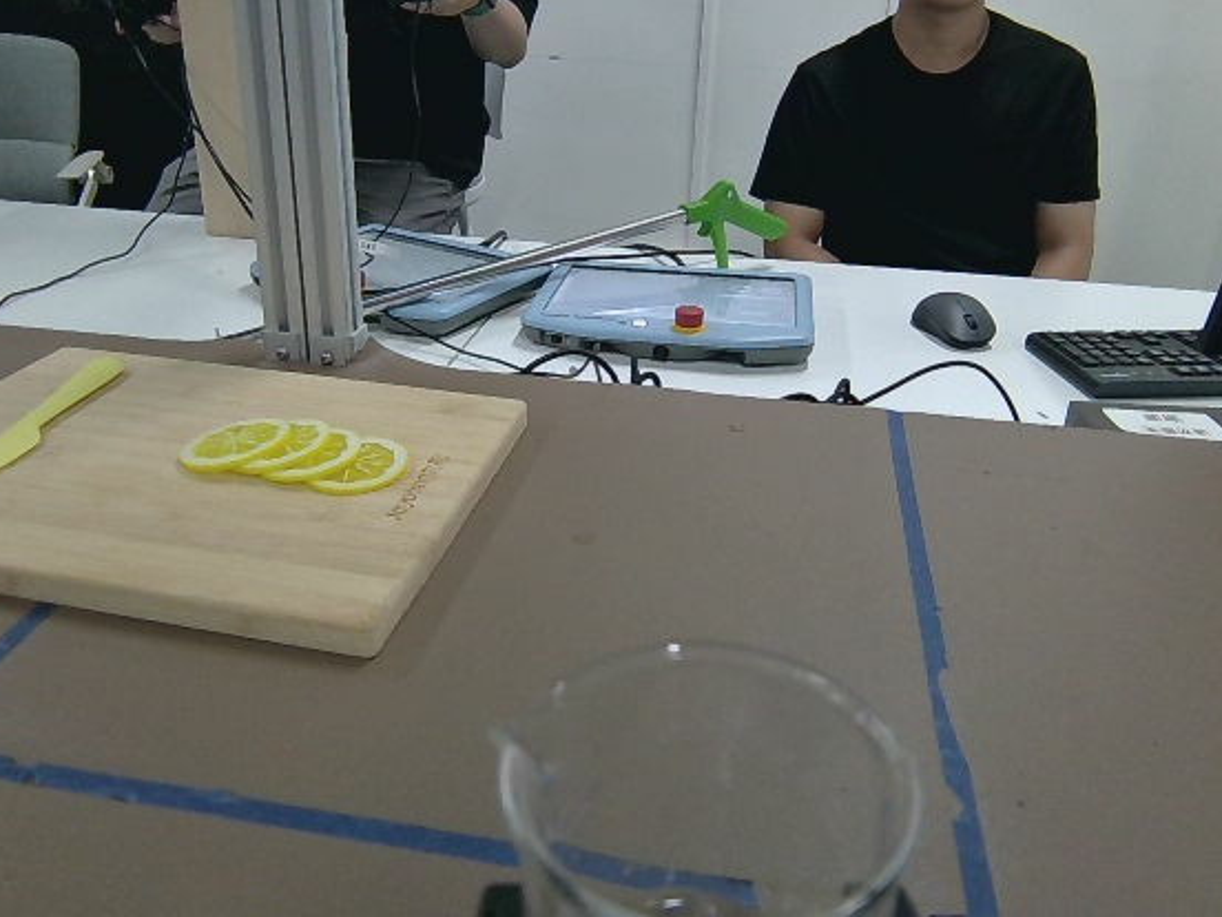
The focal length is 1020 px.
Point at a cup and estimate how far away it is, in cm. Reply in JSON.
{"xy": [682, 778], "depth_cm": 16.1}
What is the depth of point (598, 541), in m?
0.529
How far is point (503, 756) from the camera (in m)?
0.149
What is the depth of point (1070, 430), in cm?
66.6
